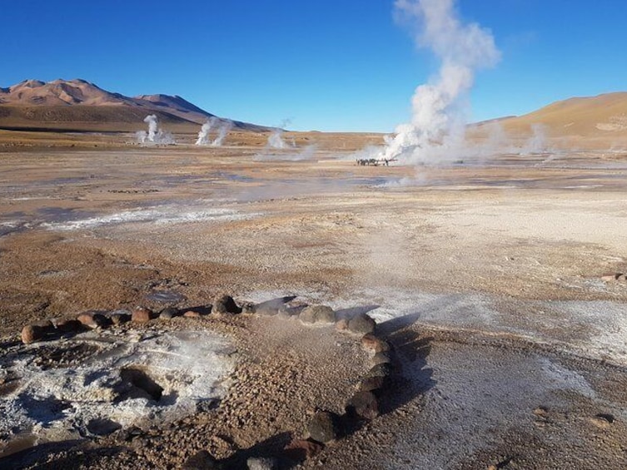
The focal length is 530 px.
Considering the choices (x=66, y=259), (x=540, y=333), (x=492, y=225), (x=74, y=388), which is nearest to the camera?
(x=74, y=388)

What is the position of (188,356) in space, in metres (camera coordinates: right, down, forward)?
(-1.41, 1.37, 6.01)

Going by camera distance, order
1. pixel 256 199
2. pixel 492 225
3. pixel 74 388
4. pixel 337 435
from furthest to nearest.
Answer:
pixel 256 199 → pixel 492 225 → pixel 74 388 → pixel 337 435

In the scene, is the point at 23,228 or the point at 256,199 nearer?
the point at 23,228

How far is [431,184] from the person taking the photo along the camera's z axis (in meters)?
26.2

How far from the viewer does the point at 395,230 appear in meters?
13.3

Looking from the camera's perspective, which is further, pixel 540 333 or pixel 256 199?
pixel 256 199

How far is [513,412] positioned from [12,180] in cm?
2788

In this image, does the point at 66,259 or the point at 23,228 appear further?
the point at 23,228

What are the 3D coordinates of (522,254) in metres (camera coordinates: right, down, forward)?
(4.17, 0.38, 10.55)

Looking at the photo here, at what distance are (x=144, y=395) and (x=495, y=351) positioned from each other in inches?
153

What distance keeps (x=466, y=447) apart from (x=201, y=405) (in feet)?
7.84

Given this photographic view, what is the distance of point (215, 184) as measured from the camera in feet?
86.3

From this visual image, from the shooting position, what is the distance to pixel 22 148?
2233 inches

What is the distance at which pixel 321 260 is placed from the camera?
409 inches

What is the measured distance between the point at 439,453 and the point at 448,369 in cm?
154

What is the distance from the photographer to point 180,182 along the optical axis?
1069 inches

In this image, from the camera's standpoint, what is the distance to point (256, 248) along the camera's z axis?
11380 millimetres

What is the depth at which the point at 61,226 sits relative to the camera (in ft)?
46.5

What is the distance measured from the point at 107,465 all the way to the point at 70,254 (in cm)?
758

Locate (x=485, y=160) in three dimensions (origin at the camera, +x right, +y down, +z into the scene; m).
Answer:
(15.78, -6.89, 48.68)

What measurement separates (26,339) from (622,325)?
7453mm

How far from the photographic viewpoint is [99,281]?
29.3 feet
